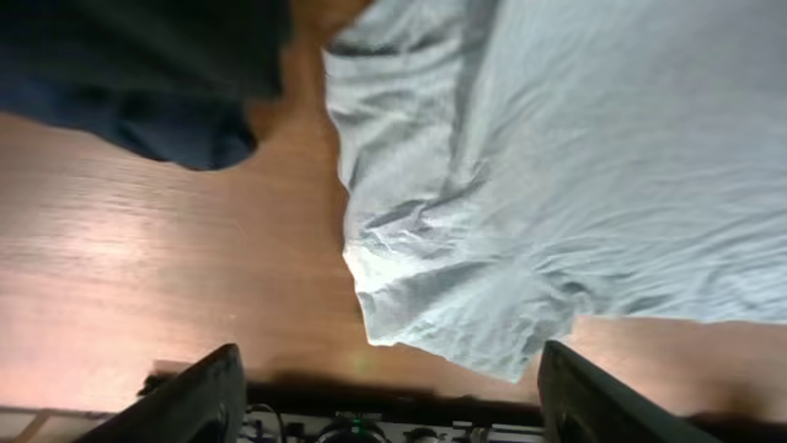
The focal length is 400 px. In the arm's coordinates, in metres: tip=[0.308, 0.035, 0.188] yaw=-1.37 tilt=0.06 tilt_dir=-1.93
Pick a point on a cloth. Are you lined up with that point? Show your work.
Cloth: at (561, 127)
Going straight down, the gripper lands at: (381, 134)
Error right in the image ≈ 0.125 m
Error up in the image ≈ 0.005 m
Image right, in the arm's axes = (cos(yaw), sin(yaw)) = (cos(-1.37), sin(-1.37)) = (0.199, -0.980)
Image up, in the arm's axes = (-sin(yaw), cos(yaw)) = (0.980, 0.199)
Move = error right * image right + error up * image up = 0.125 * (0.199, -0.980) + 0.005 * (0.980, 0.199) = (0.030, -0.122) m
Target = tip + move = (0.308, 0.035) + (0.030, -0.122) = (0.338, -0.087) m
Length of the move = sqrt(0.030^2 + (-0.122)^2) = 0.126 m
Lined up (within 0.02 m)? 0.126 >= 0.02, so no
